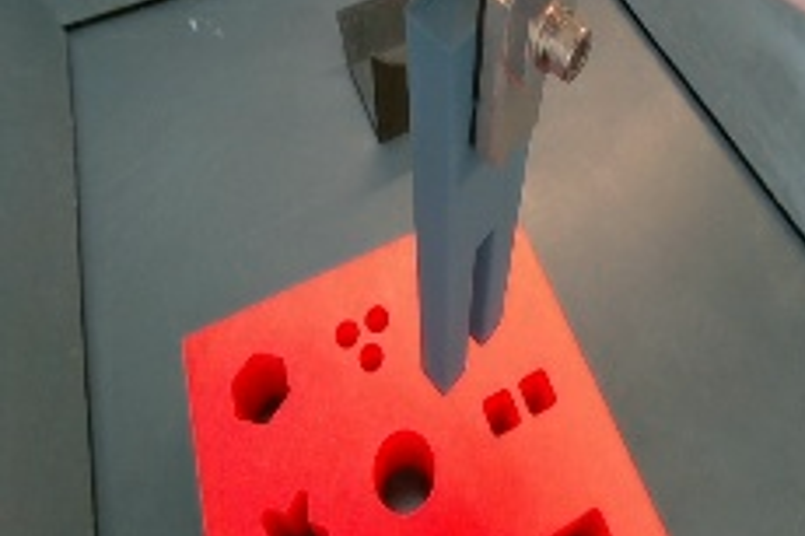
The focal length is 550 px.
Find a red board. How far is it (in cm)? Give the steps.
Pixel: (533, 527)
Edges: (200, 485), (617, 436)
Size in the image = sqrt((617 - 200)^2 + (485 - 436)^2) = 420 px
True size: about 23.5 cm
Depth = focal length * true size / size in the image = 550 * 23.5 / 420 = 30.8 cm
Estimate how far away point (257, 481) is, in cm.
30.0
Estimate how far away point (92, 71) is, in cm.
51.6
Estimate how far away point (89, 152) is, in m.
0.471
